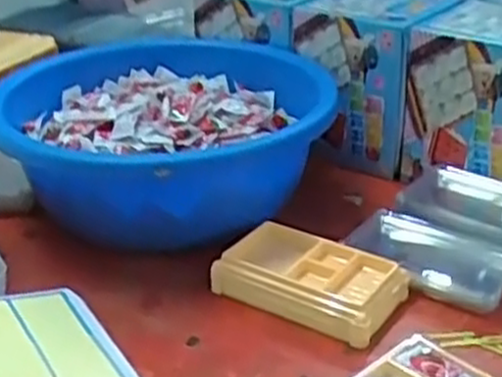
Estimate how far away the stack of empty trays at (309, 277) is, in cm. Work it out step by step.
Opposite edges: (225, 249), (392, 313)
Real size ≈ 14.3 cm
Apparent size = √((392 - 225)² + (313 - 249)²) = 179 px
Focal length ≈ 770 px
Distance from the camera = focal length × real size / apparent size = 770 × 14.3 / 179 = 61.5 cm
